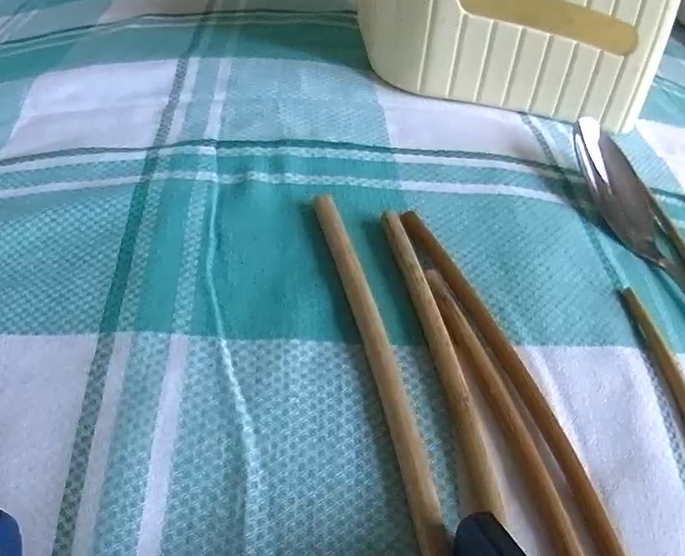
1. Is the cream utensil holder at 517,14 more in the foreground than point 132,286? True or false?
false
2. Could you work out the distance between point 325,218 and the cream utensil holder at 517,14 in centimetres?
14.8 cm
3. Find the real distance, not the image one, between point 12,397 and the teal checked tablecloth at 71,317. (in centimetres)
3.2 cm
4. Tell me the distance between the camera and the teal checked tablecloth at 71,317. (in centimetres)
14.2 cm
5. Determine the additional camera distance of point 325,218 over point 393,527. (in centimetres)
6.3 cm
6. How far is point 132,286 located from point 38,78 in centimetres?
18.9 cm
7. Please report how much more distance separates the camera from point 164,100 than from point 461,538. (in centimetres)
12.4 cm
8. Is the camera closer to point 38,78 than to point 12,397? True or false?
false
